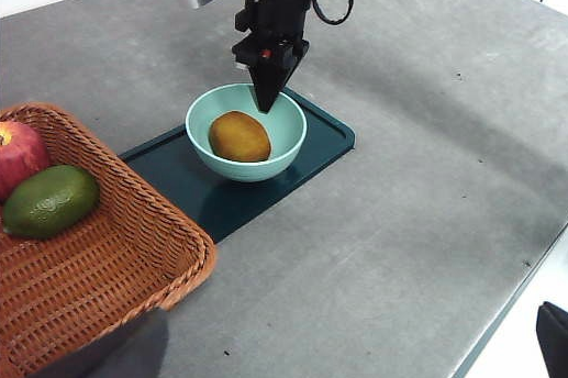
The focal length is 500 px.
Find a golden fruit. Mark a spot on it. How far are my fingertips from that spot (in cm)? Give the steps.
Where the fingertips would meet: at (358, 318), depth: about 12.3 cm
Golden fruit: at (240, 135), depth: about 53.8 cm
Ahead = object depth - fingertip depth = 53.8 - 12.3 = 41.5 cm
Right of the fingertips: about -12.4 cm
Down from the fingertips: about -9.8 cm
Total distance = sqrt(ahead^2 + right^2 + down^2) = sqrt(41.5^2 + (-12.4)^2 + (-9.8)^2) = 44.4 cm
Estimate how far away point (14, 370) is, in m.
0.380
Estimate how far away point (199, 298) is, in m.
0.457
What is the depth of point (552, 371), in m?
0.113
